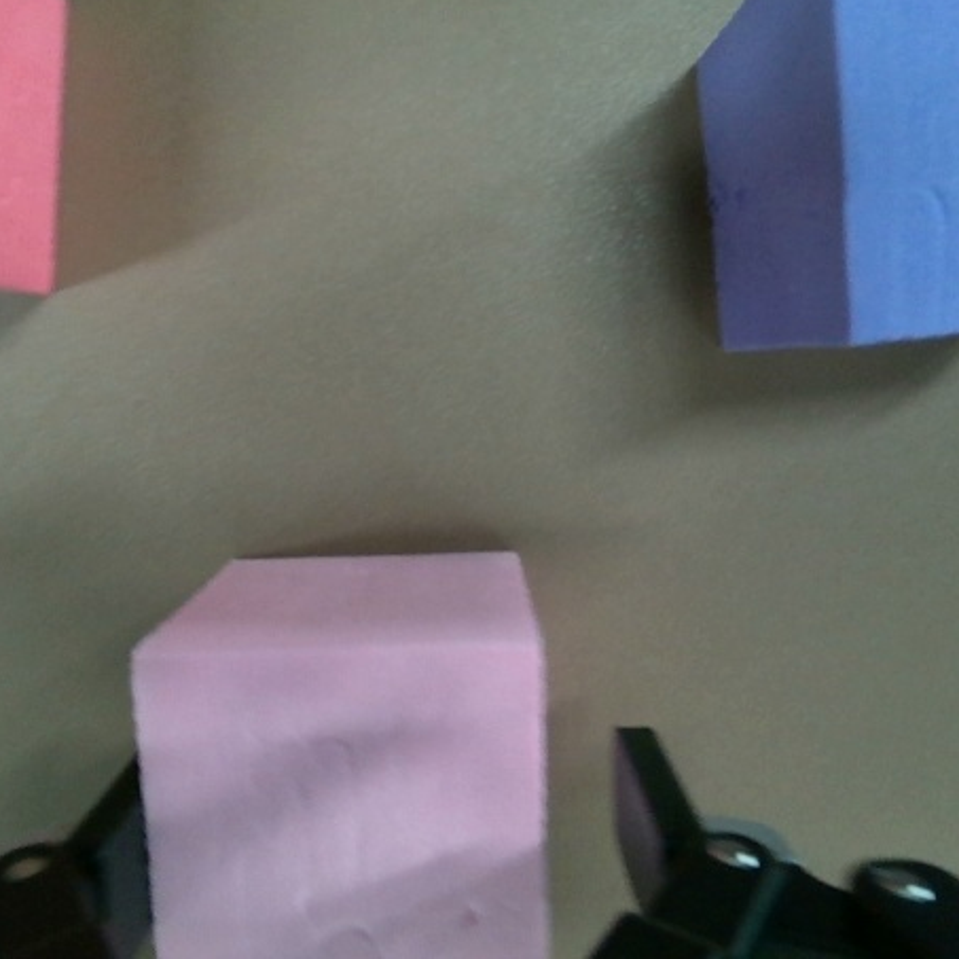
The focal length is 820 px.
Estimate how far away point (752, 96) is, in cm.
14.1
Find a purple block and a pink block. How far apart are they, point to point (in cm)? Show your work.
Purple block: pixel (915, 102), depth ≈ 11.2 cm
Pink block: pixel (341, 710), depth ≈ 11.9 cm
Difference in the image plane ≈ 11.7 cm
Depth difference = 11.9 - 11.2 = 0.7 cm
Distance = √(difference in the image plane² + depth difference²) = √(11.7² + 0.7²) = 11.7 cm
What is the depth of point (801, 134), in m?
0.12
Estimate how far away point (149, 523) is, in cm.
18.0
